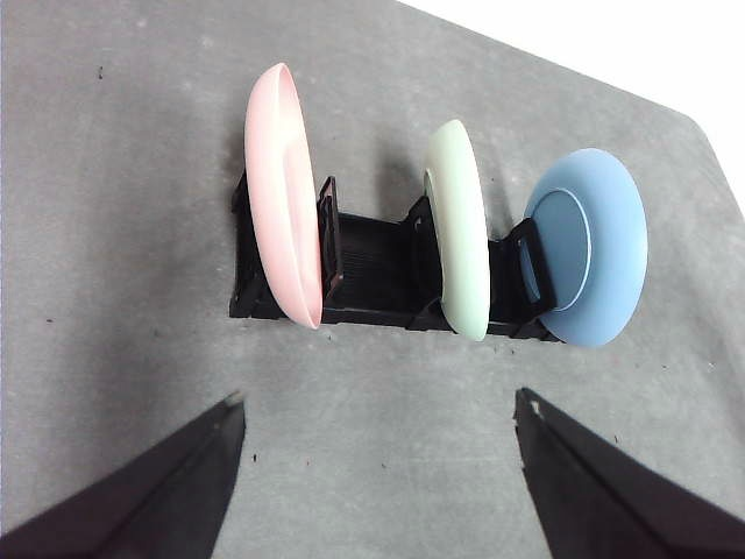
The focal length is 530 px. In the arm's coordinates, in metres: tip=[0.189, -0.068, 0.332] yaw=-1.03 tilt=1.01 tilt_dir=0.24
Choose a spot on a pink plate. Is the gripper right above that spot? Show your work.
Pink plate: pixel (282, 192)
Spot straight below the gripper: (183, 555)
Gap right in the image ≈ -0.003 m
Gap up in the image ≈ 0.177 m
Image right, in the arm's axes = (cos(yaw), sin(yaw)) = (cos(-1.03), sin(-1.03)) = (0.515, -0.857)
Image up, in the arm's axes = (-sin(yaw), cos(yaw)) = (0.857, 0.515)
Move = gap right × image right + gap up × image up = -0.003 × (0.515, -0.857) + 0.177 × (0.857, 0.515) = (0.150, 0.094) m
Target = tip + move = (0.189, -0.068) + (0.150, 0.094) = (0.339, 0.026) m
Distance to move = √(0.150² + 0.094²) = 0.177 m
Lined up (within 0.02 m)? 0.177 ≥ 0.02, so no
